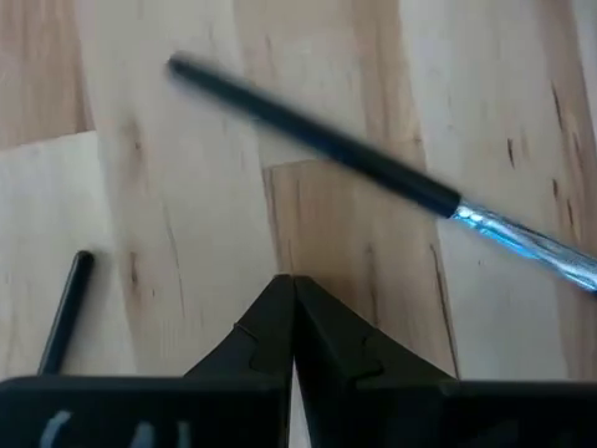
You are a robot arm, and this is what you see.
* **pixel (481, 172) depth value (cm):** 10
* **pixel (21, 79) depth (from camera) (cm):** 10
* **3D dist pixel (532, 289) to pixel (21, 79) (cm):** 14
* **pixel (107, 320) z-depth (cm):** 10
